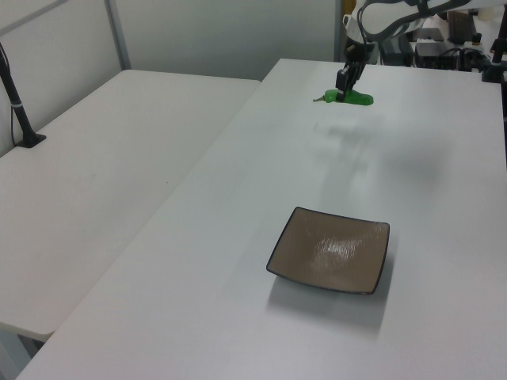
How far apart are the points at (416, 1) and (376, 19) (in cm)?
9.2
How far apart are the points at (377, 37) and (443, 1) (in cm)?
16.1
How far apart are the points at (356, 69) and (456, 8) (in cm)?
34.5
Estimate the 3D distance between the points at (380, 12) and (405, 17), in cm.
5.8
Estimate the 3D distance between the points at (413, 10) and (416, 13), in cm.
0.7
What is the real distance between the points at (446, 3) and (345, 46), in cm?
33.4
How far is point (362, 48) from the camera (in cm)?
125.5
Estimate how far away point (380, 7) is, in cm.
107.0
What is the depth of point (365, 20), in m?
1.10
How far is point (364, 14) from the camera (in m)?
1.10
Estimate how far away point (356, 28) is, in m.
1.22
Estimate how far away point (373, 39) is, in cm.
112.3
